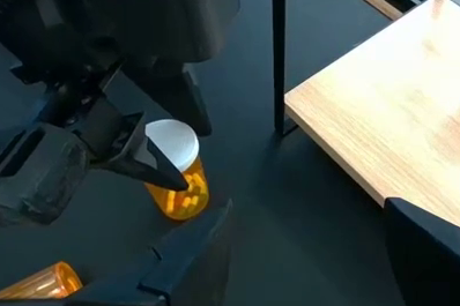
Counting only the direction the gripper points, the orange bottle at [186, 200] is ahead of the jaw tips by 6 in.
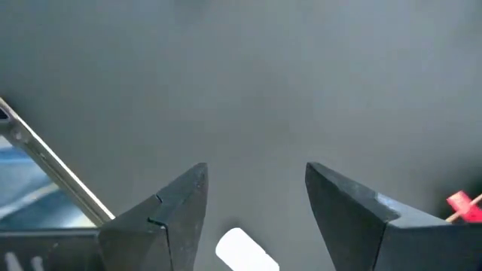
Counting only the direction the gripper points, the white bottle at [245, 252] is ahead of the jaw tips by 4 in.
